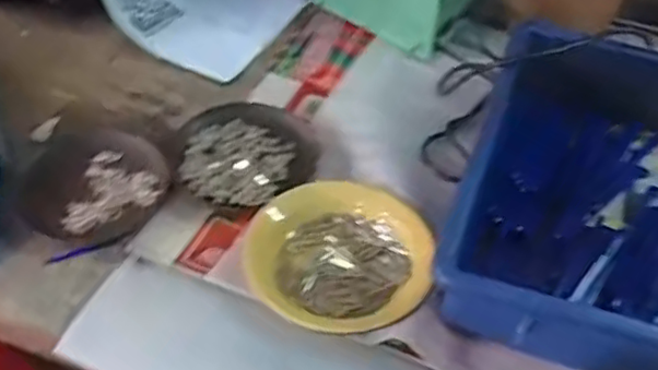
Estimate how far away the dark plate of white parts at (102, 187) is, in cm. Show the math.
Opposite edges: (17, 187), (167, 187)
True span ≈ 11.6 cm
Apparent span = 167 − 17 = 150 px
Focal length ≈ 690 px
Depth = focal length × true span ÷ apparent span = 690 × 11.6 ÷ 150 = 53.4 cm
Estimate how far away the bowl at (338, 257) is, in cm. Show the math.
Opposite edges: (241, 257), (433, 257)
True span ≈ 14.2 cm
Apparent span = 433 − 241 = 192 px
Depth = focal length × true span ÷ apparent span = 690 × 14.2 ÷ 192 = 51.0 cm
